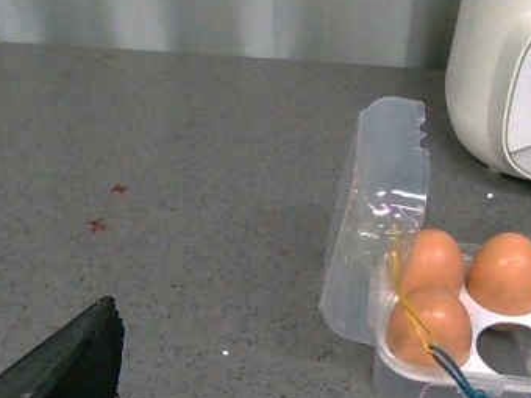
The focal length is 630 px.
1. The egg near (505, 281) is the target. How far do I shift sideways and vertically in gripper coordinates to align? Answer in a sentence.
Aligning the claw with the egg near (505, 281) in the tool frame takes 8.7cm to the right and 13.3cm down.
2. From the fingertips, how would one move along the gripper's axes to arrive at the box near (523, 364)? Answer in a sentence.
Head 9.5cm to the right, 16.5cm down and 15.2cm forward.
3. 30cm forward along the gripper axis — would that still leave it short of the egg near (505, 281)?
no
